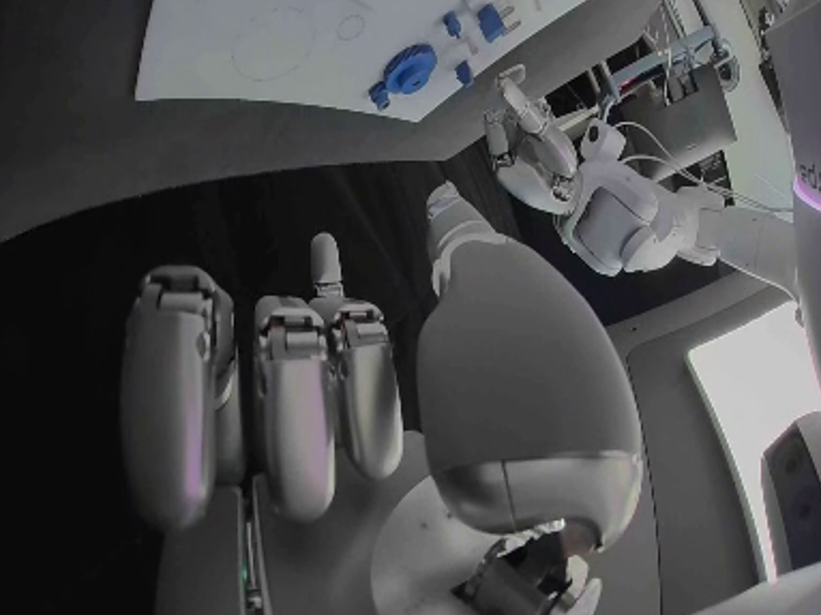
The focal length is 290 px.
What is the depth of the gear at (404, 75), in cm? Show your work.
Real size ≈ 6.1 cm
Edges: (388, 92), (432, 48)
Size in pixels = sqrt((432 - 388)^2 + (92 - 48)^2) = 62 px
Depth = focal length * real size / size in pixels = 290 * 6.1 / 62 = 28.5 cm
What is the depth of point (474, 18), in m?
0.248
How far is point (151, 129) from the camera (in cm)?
16.6
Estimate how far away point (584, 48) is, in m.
0.436
